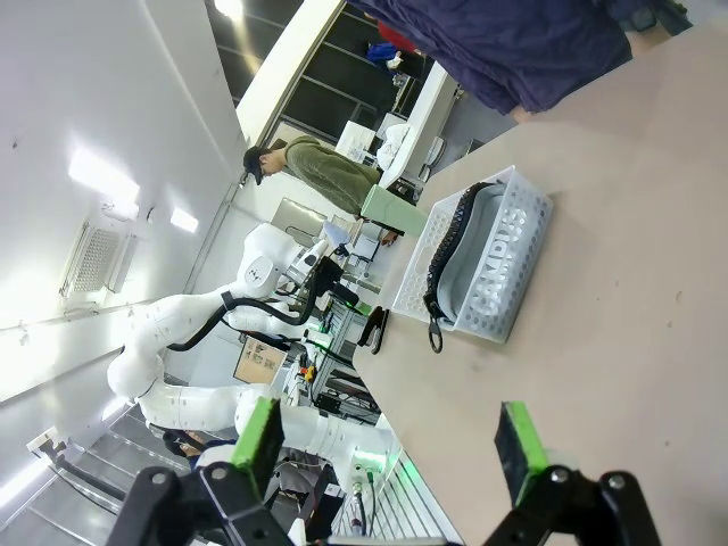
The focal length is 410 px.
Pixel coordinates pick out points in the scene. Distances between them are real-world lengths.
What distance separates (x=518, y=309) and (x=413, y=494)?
502mm

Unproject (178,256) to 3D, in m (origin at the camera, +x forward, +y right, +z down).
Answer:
(4.185, -2.036, -0.269)

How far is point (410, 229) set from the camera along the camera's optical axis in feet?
3.377

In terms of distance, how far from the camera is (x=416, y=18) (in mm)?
544

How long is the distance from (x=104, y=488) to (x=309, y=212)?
4755 mm

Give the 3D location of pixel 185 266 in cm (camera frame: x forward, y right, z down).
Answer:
(460.9, -213.2, -17.2)

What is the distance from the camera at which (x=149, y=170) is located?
9.214 ft

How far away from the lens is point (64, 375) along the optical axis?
248.2 centimetres

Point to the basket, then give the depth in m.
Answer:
[512, 256], 0.463 m

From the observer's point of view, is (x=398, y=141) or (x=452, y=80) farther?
(x=398, y=141)

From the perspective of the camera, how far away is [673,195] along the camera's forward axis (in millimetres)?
279

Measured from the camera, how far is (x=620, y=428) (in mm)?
253

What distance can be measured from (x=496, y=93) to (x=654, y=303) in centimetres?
50.6

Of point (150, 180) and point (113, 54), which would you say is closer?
point (113, 54)

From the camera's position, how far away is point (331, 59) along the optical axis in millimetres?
5336

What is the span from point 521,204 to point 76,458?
4.000 metres

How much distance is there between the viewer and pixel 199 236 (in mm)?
4661

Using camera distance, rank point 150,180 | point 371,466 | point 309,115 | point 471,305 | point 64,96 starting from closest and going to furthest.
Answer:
1. point 471,305
2. point 371,466
3. point 64,96
4. point 150,180
5. point 309,115
